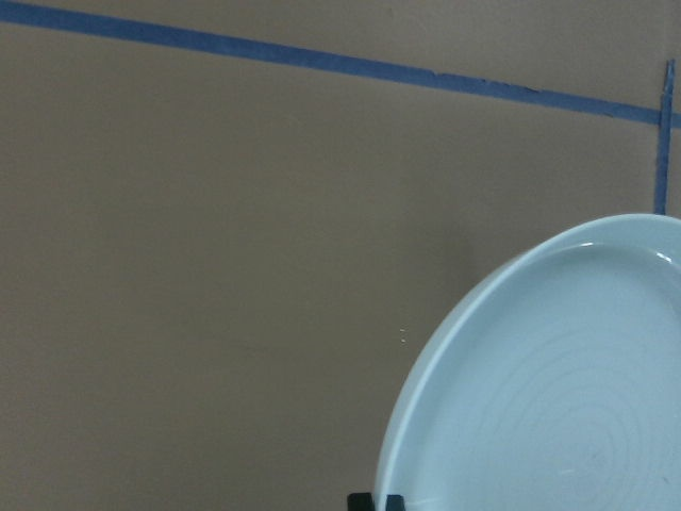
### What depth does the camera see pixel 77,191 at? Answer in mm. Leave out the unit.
241

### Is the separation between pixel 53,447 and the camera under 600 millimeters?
Yes.

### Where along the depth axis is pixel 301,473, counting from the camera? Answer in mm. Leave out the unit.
272

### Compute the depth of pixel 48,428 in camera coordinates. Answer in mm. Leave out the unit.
239

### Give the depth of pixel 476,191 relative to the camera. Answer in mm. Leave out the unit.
298

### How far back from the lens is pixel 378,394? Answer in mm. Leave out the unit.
283

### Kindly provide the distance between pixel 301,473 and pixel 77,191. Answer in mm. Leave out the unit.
185

